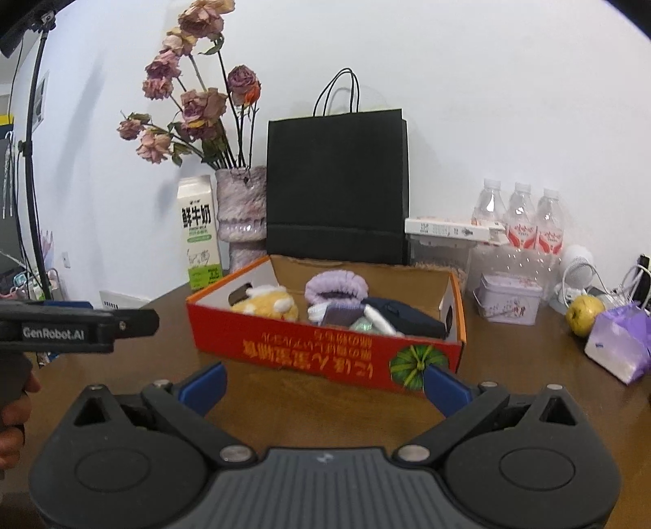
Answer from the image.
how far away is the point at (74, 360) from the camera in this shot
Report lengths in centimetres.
I'd estimate 33.5 cm.
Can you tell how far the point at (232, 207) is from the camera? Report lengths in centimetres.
About 54.7 cm from the camera.
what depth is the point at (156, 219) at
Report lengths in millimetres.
Estimated at 802 mm.
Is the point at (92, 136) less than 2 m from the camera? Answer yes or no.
Yes.
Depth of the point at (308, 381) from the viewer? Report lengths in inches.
12.7 in, roughly.
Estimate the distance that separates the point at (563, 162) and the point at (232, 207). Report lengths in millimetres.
About 660 mm apart.
